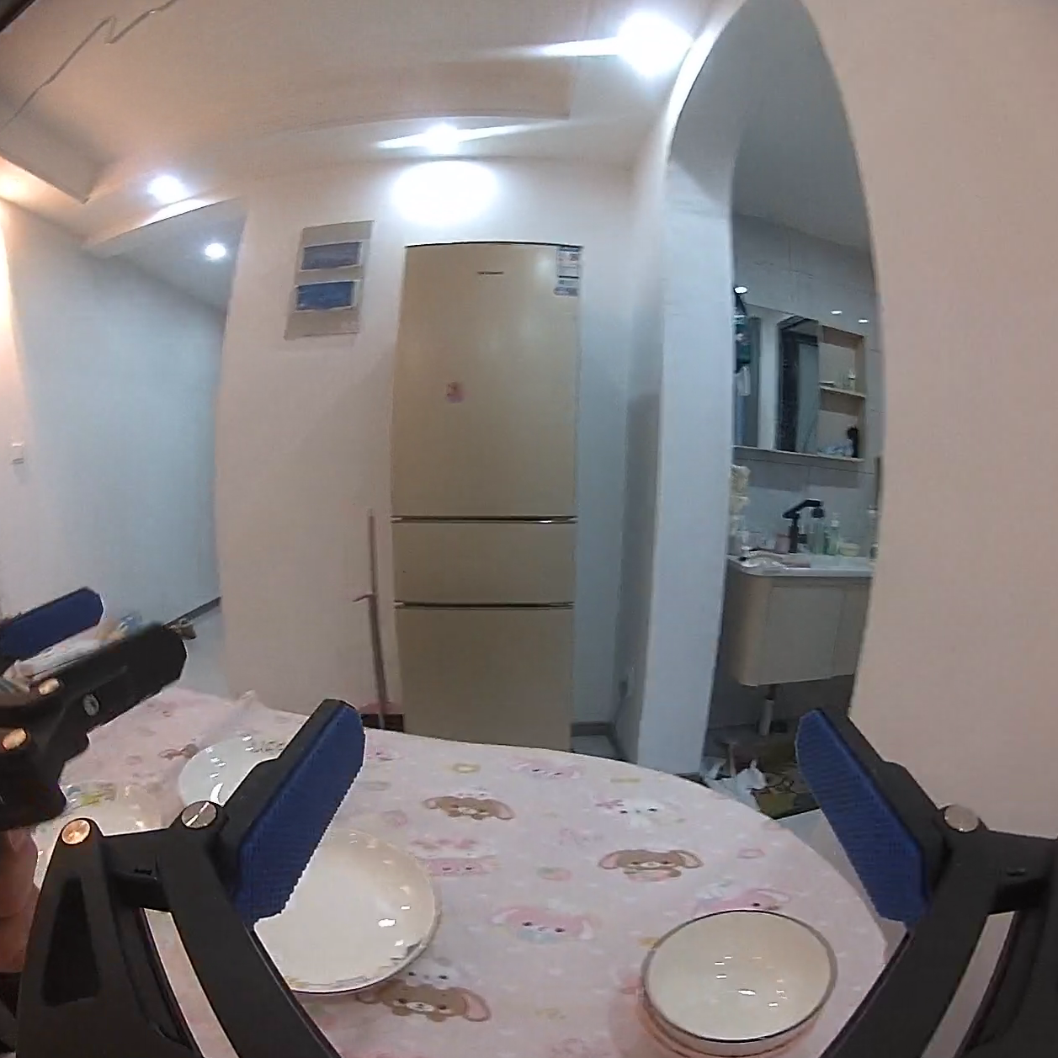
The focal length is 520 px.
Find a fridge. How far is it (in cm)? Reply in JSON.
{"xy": [486, 348], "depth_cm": 133.8}
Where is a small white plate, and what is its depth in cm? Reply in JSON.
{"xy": [360, 914], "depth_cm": 33.3}
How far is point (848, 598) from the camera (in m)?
1.66
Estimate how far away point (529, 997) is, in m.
0.27
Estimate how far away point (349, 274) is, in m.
1.69
